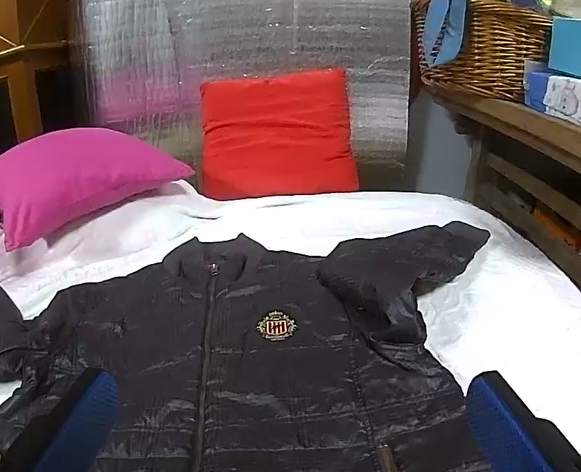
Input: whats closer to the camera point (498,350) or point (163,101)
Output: The closer one is point (498,350).
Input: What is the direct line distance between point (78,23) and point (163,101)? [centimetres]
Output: That's roughly 38.5 cm.
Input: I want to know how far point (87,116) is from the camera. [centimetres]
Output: Approximately 118.9 cm.
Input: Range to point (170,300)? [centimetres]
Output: Point (170,300) sits about 59.0 cm away.
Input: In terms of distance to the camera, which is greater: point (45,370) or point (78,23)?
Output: That's point (78,23).
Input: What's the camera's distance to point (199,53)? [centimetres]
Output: That's 113.5 cm.
